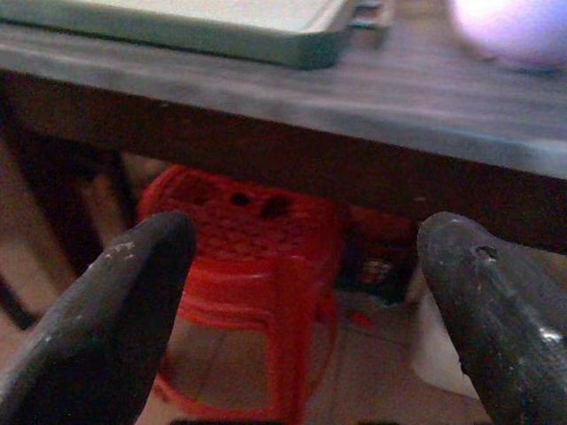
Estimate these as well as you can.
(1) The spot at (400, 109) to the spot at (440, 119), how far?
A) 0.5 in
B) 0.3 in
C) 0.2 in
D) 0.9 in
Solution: D) 0.9 in
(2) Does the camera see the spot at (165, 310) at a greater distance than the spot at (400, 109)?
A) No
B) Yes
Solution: A) No
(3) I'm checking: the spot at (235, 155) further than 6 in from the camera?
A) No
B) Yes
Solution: B) Yes
